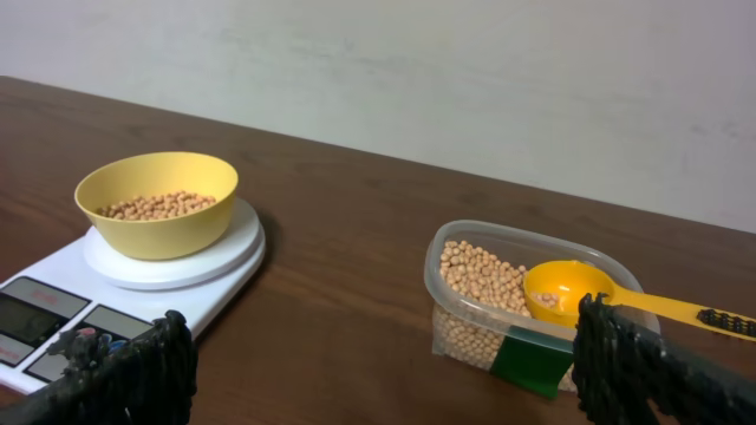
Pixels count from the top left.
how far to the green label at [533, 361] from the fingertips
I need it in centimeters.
21.4
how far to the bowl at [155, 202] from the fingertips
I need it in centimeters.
31.4
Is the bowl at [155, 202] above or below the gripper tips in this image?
above
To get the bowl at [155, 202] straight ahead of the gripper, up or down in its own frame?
down
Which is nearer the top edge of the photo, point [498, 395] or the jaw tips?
the jaw tips
